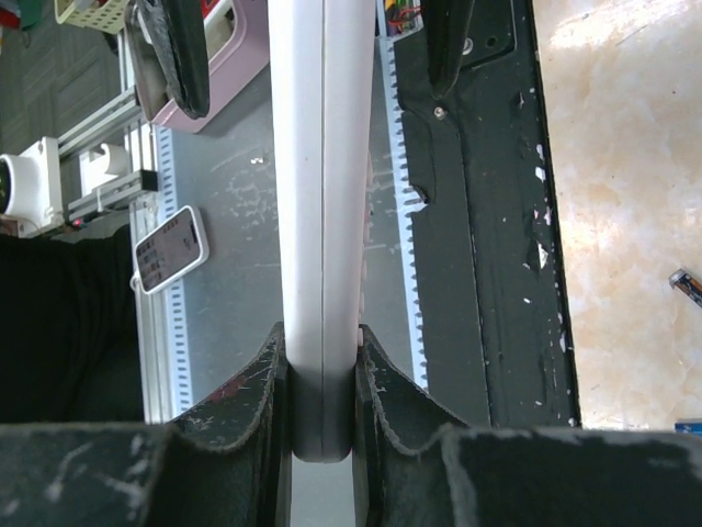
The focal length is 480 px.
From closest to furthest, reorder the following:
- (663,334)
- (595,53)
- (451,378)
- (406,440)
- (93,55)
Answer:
(406,440) < (663,334) < (595,53) < (451,378) < (93,55)

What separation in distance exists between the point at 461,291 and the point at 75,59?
3035mm

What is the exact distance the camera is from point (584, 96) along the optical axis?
340 mm

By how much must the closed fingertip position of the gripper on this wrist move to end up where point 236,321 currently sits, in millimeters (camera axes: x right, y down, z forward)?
(-130, 48, 416)

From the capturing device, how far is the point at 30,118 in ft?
10.093

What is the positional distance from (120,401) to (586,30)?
889mm

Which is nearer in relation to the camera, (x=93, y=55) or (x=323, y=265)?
(x=323, y=265)

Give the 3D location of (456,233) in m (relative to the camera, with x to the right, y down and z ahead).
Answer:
(0.087, -0.025, 0.393)

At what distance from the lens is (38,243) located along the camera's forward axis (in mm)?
928

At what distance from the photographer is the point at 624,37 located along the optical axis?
324 mm

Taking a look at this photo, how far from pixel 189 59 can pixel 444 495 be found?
9.5 cm

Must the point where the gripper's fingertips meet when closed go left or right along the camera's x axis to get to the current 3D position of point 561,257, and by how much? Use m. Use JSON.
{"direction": "right", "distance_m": 0.162}

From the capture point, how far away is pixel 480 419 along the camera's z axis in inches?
15.06

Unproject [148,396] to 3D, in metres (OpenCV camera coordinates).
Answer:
(-0.294, 0.194, 0.678)

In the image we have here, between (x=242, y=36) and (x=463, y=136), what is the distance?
251 millimetres

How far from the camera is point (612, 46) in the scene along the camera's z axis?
1.076ft

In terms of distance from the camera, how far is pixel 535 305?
36.1cm

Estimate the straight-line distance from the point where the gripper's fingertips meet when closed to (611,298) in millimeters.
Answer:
262

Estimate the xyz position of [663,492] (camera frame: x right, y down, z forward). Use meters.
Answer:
(0.021, 0.015, 0.032)

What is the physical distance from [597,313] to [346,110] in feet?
1.045

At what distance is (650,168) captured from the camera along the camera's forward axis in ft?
1.036

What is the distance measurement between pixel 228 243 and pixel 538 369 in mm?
371

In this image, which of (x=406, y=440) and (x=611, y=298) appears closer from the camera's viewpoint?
(x=406, y=440)

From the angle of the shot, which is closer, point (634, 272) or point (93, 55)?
point (634, 272)

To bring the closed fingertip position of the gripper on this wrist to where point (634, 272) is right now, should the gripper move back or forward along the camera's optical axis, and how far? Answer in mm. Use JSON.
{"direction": "forward", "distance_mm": 174}

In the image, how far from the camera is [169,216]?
2.113 feet

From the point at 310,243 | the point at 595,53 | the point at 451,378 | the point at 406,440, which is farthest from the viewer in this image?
the point at 451,378
